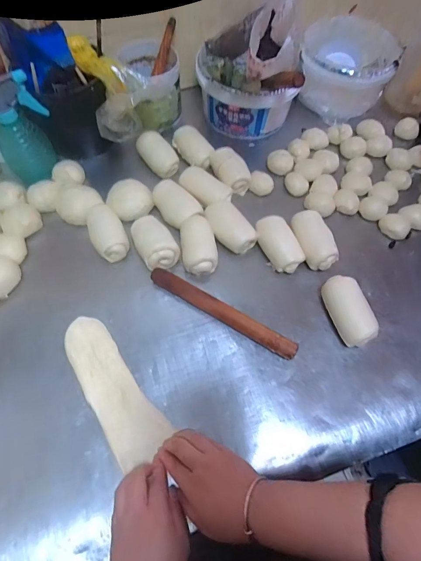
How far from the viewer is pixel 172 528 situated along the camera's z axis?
0.377m

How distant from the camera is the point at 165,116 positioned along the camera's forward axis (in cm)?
69.5

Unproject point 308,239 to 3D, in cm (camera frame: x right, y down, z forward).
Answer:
(16.1, -6.7, 57.3)

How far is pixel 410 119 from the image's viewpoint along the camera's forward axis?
71.4 cm

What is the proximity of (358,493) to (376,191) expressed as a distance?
51.2cm

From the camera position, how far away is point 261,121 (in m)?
0.692

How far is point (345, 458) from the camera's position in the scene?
1.480 feet

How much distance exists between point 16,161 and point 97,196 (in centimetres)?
16.2

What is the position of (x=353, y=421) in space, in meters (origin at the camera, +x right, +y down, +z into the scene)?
(0.193, 0.191, 0.472)

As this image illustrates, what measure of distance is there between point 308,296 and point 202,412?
24.2 centimetres

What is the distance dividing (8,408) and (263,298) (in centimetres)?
38.8

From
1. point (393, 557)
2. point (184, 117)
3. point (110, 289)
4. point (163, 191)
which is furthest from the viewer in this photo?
point (184, 117)

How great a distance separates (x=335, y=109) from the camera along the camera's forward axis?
72.3 cm

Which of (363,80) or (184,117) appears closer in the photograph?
(363,80)

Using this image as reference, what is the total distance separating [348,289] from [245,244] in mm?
172

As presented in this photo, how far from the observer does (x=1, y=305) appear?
53.7 cm

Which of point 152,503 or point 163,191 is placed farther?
point 163,191

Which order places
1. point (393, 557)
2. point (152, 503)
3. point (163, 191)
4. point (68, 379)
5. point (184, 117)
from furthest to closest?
point (184, 117), point (163, 191), point (68, 379), point (152, 503), point (393, 557)

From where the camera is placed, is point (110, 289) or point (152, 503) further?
point (110, 289)

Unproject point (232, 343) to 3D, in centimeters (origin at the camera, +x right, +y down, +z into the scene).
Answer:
(3.3, 9.3, 51.3)

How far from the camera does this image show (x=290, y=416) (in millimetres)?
473

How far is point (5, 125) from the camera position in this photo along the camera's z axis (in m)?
0.577

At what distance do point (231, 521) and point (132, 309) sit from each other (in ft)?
1.002
